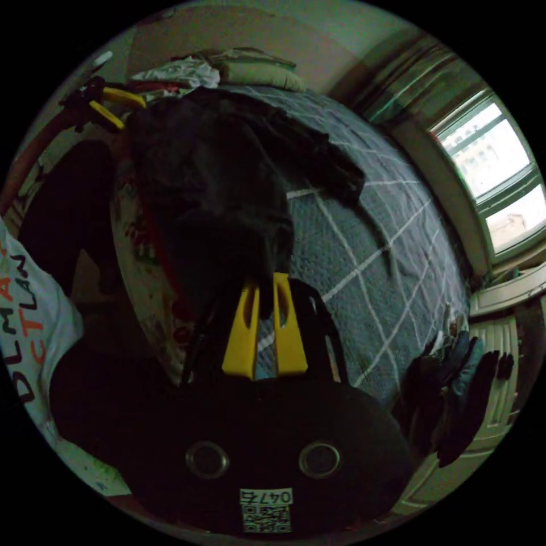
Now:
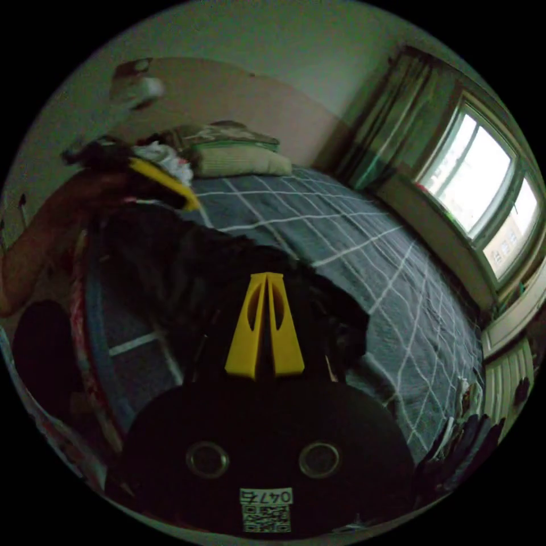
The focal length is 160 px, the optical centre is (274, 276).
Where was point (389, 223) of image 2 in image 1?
[397, 157]
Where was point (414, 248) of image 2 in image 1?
[418, 185]
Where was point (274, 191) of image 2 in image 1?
[290, 99]
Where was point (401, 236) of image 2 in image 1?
[408, 171]
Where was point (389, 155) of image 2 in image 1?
[407, 101]
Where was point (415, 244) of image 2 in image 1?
[420, 183]
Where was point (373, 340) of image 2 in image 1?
[367, 200]
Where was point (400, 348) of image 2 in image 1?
[392, 223]
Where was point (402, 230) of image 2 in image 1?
[410, 168]
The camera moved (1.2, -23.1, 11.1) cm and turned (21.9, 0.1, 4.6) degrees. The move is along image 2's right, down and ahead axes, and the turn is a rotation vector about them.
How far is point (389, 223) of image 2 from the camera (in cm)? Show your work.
Same point in image 1: (397, 157)
Lens distortion: too large to triangulate
Estimated depth: about 100.6 cm
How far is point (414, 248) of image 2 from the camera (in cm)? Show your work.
Same point in image 1: (418, 185)
Lens distortion: too large to triangulate
Estimated depth: about 91.9 cm
